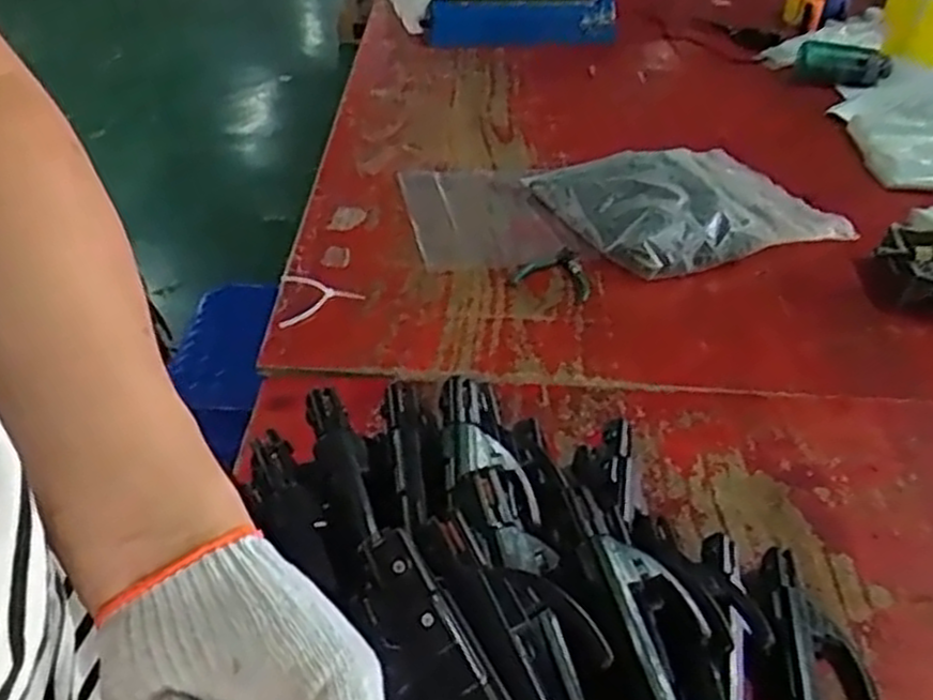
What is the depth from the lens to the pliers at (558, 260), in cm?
105.3
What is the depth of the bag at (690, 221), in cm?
118.0
